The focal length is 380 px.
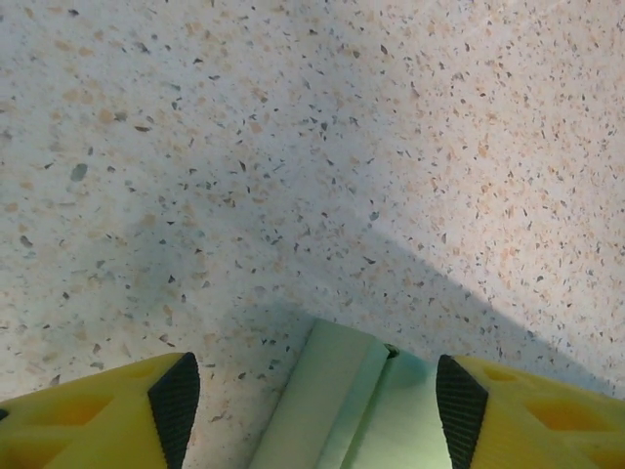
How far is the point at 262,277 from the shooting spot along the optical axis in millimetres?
123

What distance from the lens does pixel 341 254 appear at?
13.5 centimetres

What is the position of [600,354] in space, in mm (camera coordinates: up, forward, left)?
(-60, 186, -143)

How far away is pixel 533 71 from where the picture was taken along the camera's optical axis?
0.591 ft

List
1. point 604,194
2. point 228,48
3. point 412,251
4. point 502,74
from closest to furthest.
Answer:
point 228,48, point 412,251, point 502,74, point 604,194

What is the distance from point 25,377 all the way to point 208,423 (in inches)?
1.98

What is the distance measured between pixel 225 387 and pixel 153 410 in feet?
0.151

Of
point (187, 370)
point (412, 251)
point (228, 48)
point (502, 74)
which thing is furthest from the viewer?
point (502, 74)

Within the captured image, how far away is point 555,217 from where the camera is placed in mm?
180

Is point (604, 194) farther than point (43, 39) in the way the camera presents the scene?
Yes

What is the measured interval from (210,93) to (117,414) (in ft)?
0.310

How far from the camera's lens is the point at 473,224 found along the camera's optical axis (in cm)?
15.9

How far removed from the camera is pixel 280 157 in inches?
5.05

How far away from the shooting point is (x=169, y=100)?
0.379 feet

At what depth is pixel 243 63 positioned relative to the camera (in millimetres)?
125

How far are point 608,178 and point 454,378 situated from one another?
0.179m

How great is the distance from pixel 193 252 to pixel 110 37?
67 millimetres

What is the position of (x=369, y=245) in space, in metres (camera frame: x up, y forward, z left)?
(-0.004, 0.139, -0.021)

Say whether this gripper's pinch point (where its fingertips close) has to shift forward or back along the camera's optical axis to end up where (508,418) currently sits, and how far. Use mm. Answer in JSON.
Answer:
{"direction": "back", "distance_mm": 31}

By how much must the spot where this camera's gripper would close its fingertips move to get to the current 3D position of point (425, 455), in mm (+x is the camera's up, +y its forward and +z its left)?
(-21, 1, -27)

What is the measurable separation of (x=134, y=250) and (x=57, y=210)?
0.022 m

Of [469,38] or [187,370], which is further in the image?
[469,38]

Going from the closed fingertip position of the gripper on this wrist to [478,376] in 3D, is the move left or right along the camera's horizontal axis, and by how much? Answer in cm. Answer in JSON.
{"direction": "right", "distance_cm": 3.2}

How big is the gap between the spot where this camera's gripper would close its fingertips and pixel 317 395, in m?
0.013

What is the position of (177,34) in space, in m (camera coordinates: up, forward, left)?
(0.062, 0.117, 0.042)

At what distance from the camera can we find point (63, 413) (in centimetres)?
6.9

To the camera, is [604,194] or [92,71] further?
[604,194]
